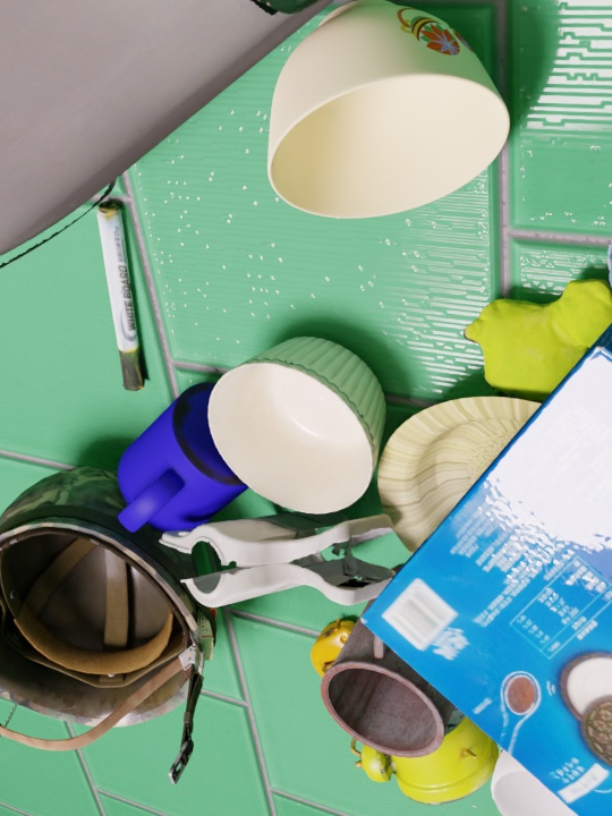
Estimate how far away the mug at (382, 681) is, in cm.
72.5
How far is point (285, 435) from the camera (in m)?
0.641
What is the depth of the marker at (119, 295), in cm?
72.1
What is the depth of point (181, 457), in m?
0.682
